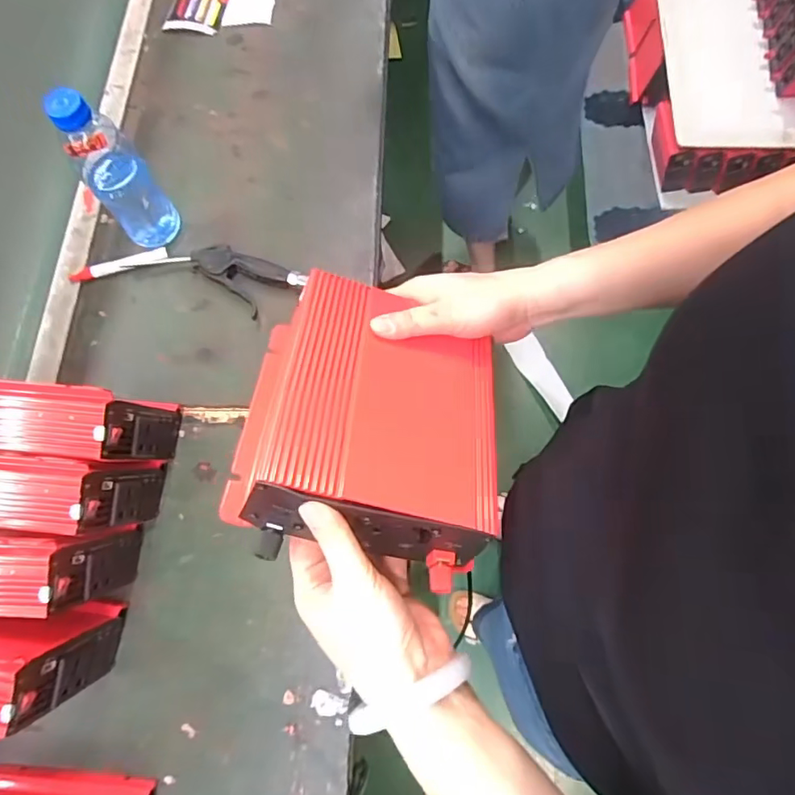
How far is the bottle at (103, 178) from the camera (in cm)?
63.5
